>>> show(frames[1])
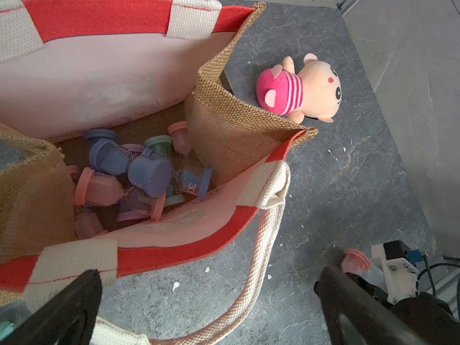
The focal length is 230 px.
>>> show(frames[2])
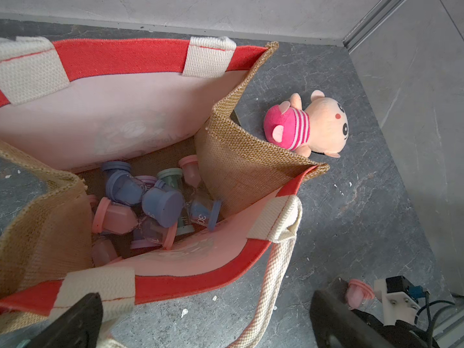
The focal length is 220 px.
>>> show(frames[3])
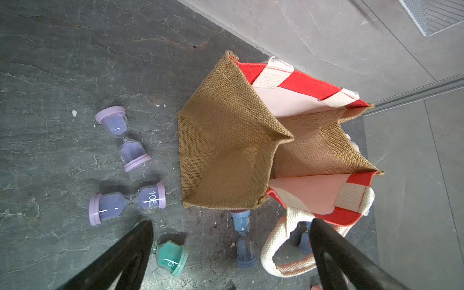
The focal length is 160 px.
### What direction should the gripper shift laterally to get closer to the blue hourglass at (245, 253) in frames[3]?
Right

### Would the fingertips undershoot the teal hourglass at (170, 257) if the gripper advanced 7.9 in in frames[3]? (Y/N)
N

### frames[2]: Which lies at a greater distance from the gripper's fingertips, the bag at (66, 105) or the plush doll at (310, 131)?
The plush doll

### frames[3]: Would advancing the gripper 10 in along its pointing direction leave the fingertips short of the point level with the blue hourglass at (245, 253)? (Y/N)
N

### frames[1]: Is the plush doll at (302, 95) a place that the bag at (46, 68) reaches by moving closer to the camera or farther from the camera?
Farther

